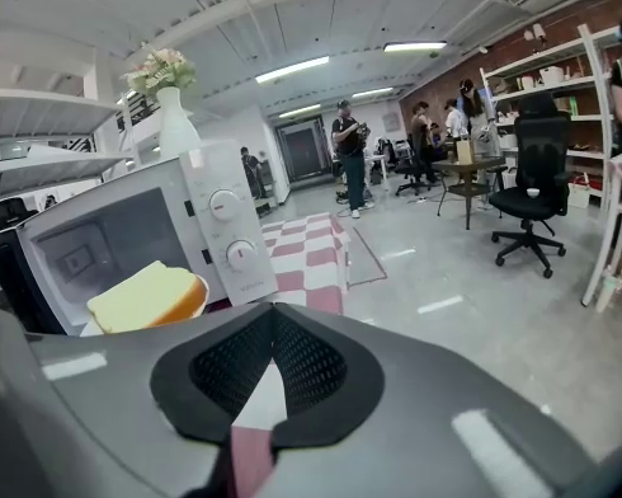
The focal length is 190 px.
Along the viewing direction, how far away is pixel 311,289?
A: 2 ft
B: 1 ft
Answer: B: 1 ft
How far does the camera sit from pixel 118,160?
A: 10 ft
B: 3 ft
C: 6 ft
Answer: B: 3 ft
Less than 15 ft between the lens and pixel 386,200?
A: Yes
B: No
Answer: A: Yes
